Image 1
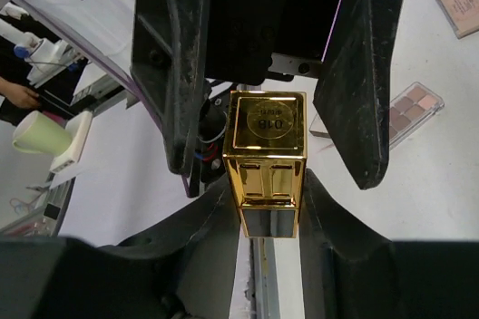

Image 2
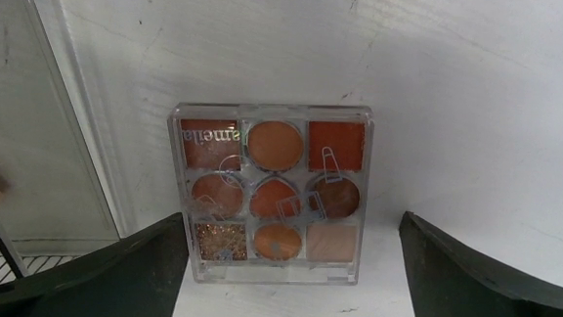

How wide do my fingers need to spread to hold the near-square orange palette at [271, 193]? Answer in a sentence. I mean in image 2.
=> The true width of the near-square orange palette at [271, 193] is 3 in.
